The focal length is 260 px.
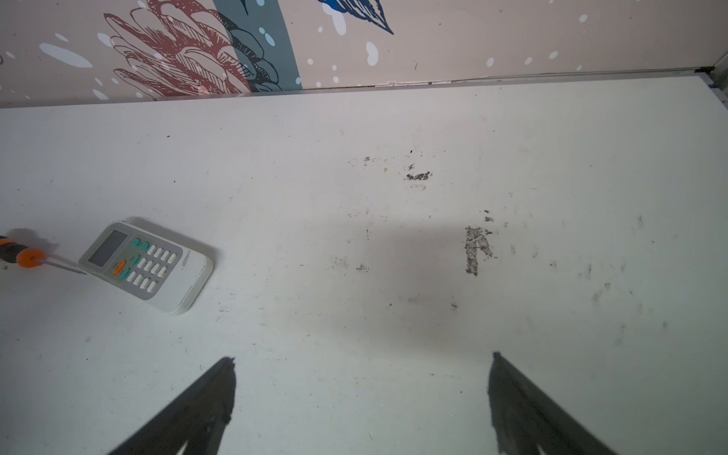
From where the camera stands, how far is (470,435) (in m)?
0.17

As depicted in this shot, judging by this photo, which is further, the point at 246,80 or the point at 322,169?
the point at 246,80

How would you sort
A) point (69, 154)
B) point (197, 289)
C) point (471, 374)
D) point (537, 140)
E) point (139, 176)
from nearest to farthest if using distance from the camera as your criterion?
1. point (471, 374)
2. point (197, 289)
3. point (537, 140)
4. point (139, 176)
5. point (69, 154)

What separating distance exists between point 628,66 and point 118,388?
656 millimetres

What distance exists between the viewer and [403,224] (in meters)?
0.25

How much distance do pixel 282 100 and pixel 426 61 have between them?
0.21 metres

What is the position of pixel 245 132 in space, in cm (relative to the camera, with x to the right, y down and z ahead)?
(-15.7, -11.4, 34.2)

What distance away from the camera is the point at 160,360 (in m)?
0.22

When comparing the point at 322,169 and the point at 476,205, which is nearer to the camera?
the point at 476,205

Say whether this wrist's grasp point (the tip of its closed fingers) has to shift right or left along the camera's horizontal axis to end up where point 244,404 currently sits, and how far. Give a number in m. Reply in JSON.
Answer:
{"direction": "left", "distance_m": 0.090}

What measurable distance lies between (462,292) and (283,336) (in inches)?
6.14

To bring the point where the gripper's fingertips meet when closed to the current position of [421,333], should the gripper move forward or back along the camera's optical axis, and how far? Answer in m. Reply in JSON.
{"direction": "forward", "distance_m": 0.113}

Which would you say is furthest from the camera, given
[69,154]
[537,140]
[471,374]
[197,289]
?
[69,154]

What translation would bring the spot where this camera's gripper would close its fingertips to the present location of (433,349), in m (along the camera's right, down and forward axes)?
(0.056, 0.042, 0.106)

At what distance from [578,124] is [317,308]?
1.120 ft

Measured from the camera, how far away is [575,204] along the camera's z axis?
0.24m

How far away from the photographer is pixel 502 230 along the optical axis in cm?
24.0

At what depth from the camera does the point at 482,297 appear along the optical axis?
0.21m

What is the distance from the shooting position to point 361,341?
0.684ft

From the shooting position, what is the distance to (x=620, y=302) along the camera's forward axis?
0.663 ft

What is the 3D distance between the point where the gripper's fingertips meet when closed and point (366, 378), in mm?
119

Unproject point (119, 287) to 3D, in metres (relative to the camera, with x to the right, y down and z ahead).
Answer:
(-0.225, 0.056, 0.236)

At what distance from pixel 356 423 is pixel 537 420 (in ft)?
0.50

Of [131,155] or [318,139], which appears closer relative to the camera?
[318,139]

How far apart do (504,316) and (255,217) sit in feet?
0.83

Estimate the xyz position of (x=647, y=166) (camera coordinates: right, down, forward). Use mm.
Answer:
(286, -54, 256)

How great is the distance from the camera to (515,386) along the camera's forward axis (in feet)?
0.25
